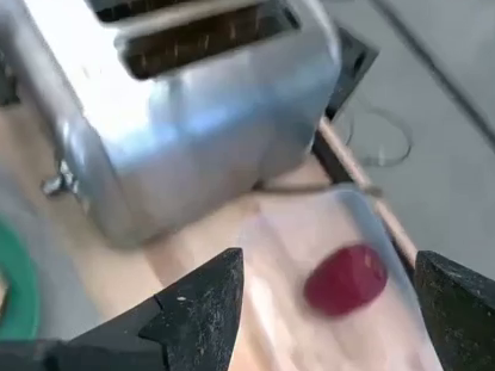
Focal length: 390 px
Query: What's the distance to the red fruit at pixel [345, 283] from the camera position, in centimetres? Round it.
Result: It's about 36 centimetres away.
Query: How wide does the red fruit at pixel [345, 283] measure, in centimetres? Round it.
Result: About 5 centimetres across.
